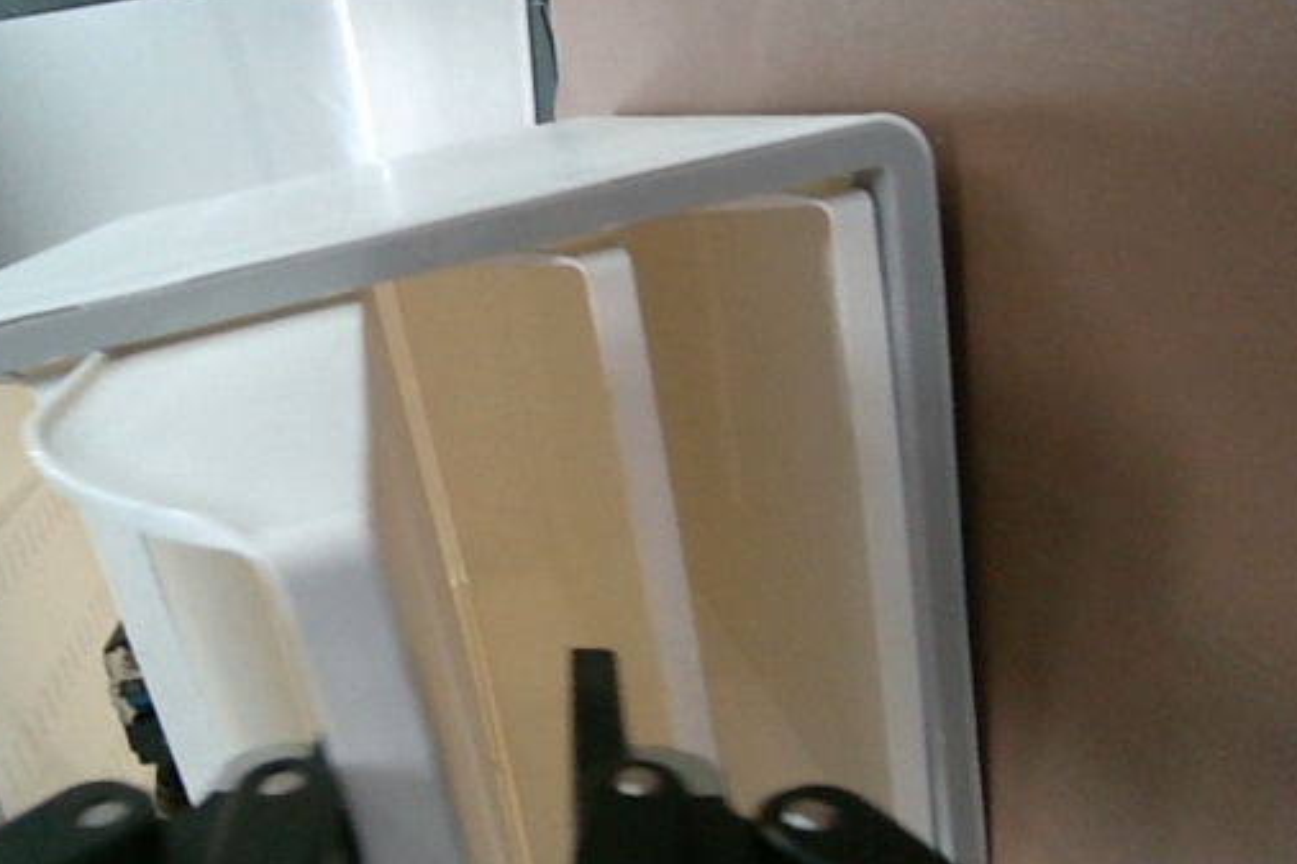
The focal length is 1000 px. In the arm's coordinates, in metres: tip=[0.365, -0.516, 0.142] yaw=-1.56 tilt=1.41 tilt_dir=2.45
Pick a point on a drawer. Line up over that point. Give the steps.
Drawer: at (924, 506)
Where the gripper would land: (1255, 527)
Gap right in the picture ≈ -0.051 m
Gap up in the picture ≈ -0.076 m (measured in the arm's xy plane; from this camera angle, the point appears above the landing spot)
Picture right, in the arm's axes = (cos(yaw), sin(yaw)) = (cos(-1.56), sin(-1.56)) = (0.011, -1.000)
Picture up, in the arm's axes = (-sin(yaw), cos(yaw)) = (1.000, 0.011)
Move = gap right · picture right + gap up · picture up = -0.051 · (0.011, -1.000) + (-0.076) · (1.000, 0.011) = (-0.077, 0.050) m
Goal = tip + move = (0.365, -0.516) + (-0.077, 0.050) = (0.288, -0.466) m
Length of the move = √((-0.077)² + 0.050²) = 0.092 m
Lined up before the move (within 0.02 m)? 0.092 ≥ 0.02, so no
